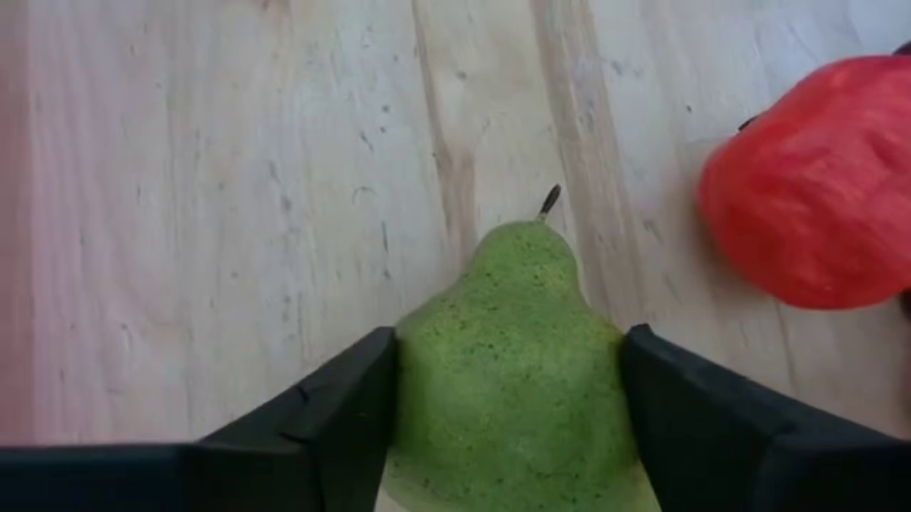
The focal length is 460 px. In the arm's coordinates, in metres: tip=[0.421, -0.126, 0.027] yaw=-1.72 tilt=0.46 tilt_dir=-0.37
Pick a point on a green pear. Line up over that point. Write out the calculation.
Green pear: at (517, 373)
Where the gripper would land: (502, 341)
Error right in the picture: about 0.000 m
Error up in the picture: about -0.005 m
Picture right, in the arm's axes = (cos(yaw), sin(yaw)) = (cos(-1.72), sin(-1.72)) = (-0.149, -0.989)
Picture up, in the arm's axes = (-sin(yaw), cos(yaw)) = (0.989, -0.149)
Move = error right * picture right + error up * picture up = 0.000 * (-0.149, -0.989) + (-0.005) * (0.989, -0.149) = (-0.005, 0.001) m
Goal = tip + move = (0.421, -0.126) + (-0.005, 0.001) = (0.416, -0.125) m
Length of the move = sqrt((-0.005)^2 + 0.001^2) = 0.005 m
Already lined up (within 0.02 m)? 0.005 < 0.02, so yes
